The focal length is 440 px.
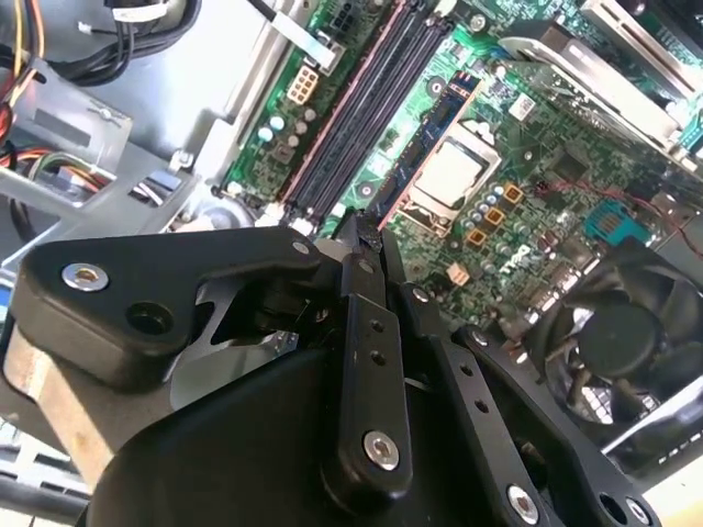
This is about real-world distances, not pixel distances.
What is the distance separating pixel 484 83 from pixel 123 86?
0.22m

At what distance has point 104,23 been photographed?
0.24m

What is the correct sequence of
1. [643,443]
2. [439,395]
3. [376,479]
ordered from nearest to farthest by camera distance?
[376,479] < [439,395] < [643,443]

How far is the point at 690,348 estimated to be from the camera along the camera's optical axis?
19.3cm

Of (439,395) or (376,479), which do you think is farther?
(439,395)

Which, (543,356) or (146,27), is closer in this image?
(146,27)

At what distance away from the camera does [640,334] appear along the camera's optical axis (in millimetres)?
218

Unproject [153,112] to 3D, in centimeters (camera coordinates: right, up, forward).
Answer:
(-12.4, 9.4, 27.1)

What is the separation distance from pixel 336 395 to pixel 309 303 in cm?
4.2

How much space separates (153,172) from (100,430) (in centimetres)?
22.5

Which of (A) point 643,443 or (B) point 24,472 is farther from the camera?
(A) point 643,443

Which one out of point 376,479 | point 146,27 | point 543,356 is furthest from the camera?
point 543,356

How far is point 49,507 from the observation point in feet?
0.61

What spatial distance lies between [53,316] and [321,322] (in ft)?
0.19

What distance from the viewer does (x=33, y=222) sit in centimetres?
18.0

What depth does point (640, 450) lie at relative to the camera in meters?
0.21

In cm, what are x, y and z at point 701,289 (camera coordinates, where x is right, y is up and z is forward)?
(16.6, -1.3, 20.3)

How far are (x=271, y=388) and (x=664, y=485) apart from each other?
21.2cm

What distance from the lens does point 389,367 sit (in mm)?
82

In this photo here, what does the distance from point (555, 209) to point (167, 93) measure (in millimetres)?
264

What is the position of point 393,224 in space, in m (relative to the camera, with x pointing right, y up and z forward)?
(0.030, 0.026, 0.297)

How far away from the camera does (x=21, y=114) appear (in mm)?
212

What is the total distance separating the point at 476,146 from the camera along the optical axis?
0.879 feet
